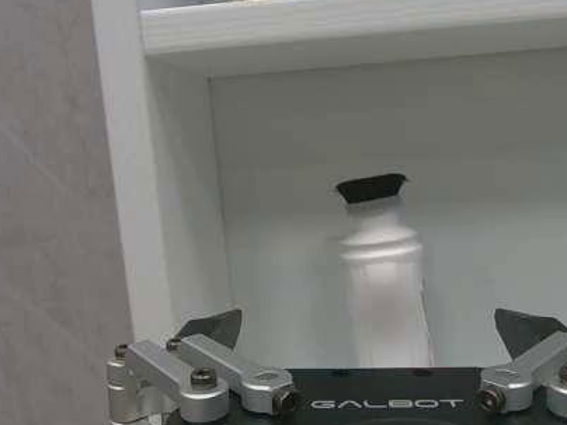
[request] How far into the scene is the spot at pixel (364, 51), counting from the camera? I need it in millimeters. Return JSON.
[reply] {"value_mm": 239}
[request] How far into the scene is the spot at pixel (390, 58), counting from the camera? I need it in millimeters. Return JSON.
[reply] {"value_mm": 270}
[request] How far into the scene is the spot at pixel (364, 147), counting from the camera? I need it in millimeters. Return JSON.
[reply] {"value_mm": 297}
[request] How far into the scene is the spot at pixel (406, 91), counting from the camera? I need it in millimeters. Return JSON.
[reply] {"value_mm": 289}
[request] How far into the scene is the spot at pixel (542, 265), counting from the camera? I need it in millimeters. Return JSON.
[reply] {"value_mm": 294}
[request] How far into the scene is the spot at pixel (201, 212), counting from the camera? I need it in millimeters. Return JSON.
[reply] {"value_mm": 273}
